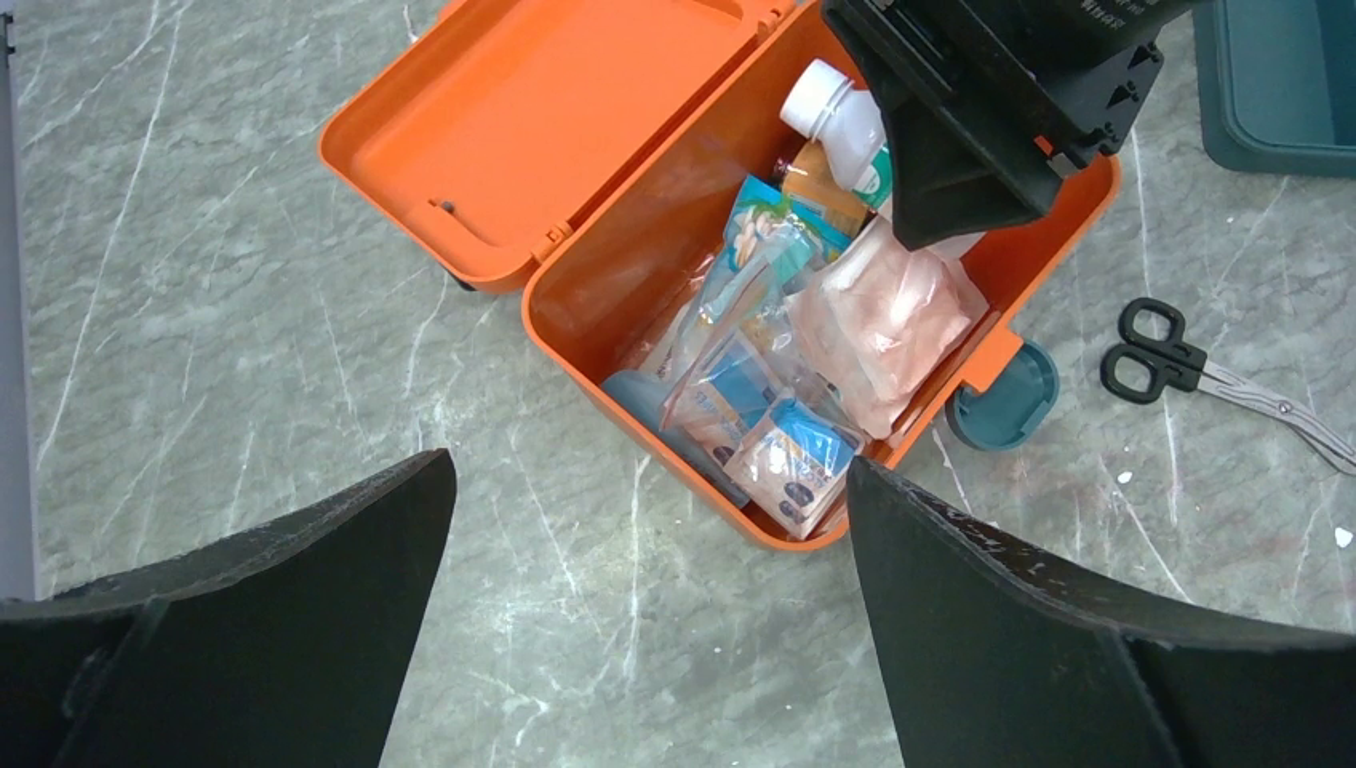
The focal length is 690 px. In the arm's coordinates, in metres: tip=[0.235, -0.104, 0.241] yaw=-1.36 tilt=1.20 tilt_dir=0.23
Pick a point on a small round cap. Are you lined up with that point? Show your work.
Small round cap: pixel (821, 80)
Spot straight below the gripper: (684, 555)
Gap right in the image ~ 0.061 m
Gap up in the image ~ 0.184 m
Image right, in the arm's axes = (cos(yaw), sin(yaw)) = (cos(-1.36), sin(-1.36)) = (0.209, -0.978)
Image up, in the arm's axes = (-sin(yaw), cos(yaw)) = (0.978, 0.209)
Move = gap right * image right + gap up * image up = 0.061 * (0.209, -0.978) + 0.184 * (0.978, 0.209) = (0.193, -0.021) m
Goal = tip + move = (0.235, -0.104) + (0.193, -0.021) = (0.428, -0.125) m
Length of the move = sqrt(0.193**2 + (-0.021)**2) = 0.194 m
Lined up (within 0.02 m)? 0.194 >= 0.02, so no
